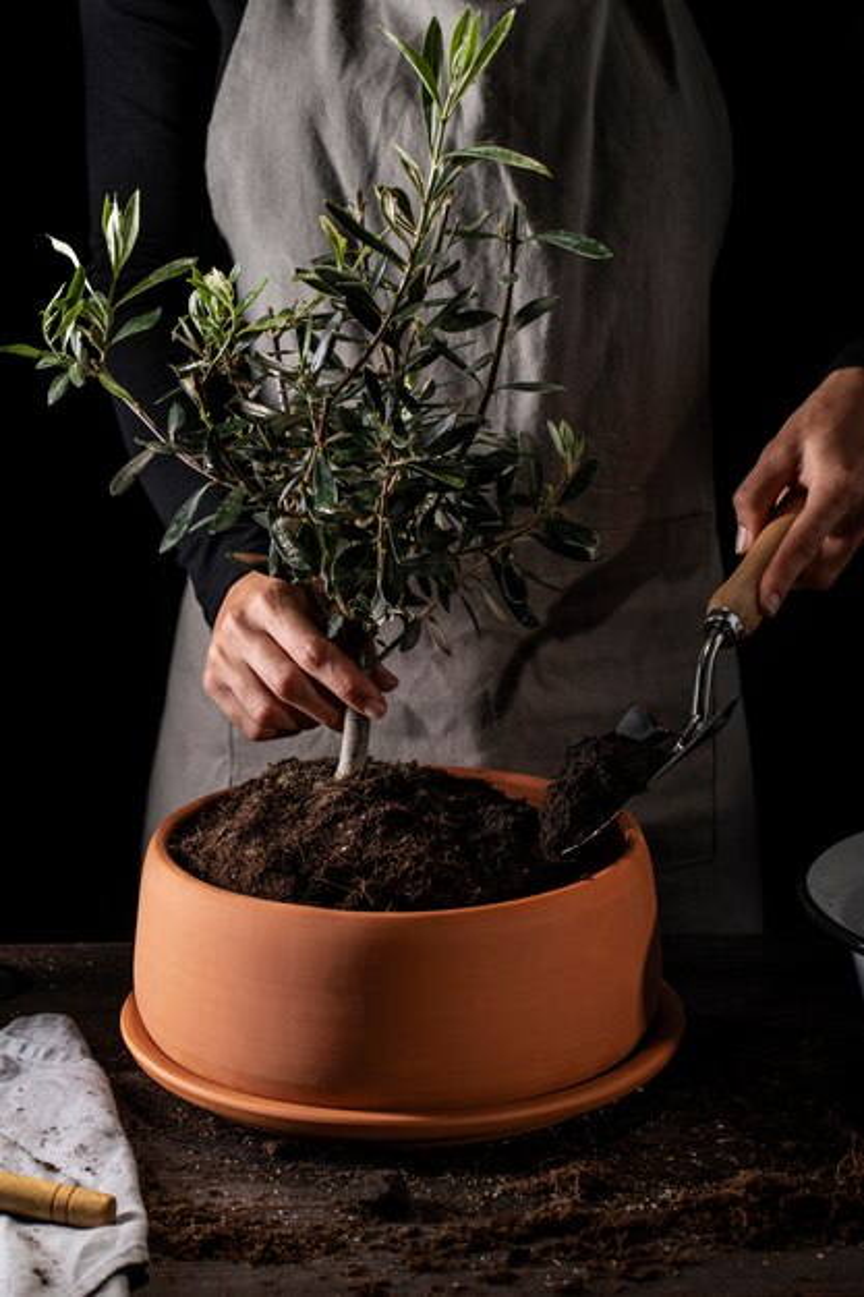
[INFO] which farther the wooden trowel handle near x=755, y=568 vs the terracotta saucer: the wooden trowel handle
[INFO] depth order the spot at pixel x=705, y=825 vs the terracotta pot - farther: the spot at pixel x=705, y=825
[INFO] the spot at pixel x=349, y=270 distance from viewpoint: 1.43 m
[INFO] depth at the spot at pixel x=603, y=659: 1.86 m
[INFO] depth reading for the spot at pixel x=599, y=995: 1.42 m
